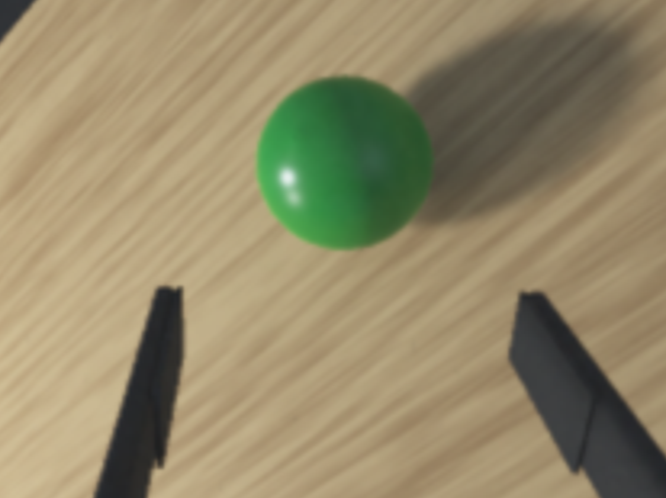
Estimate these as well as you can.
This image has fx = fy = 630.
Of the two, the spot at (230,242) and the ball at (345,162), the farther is the spot at (230,242).
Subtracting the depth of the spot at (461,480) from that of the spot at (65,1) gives sixteen centimetres.
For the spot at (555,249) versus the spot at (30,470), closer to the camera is the spot at (555,249).
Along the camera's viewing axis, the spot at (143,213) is thirty-three centimetres out.
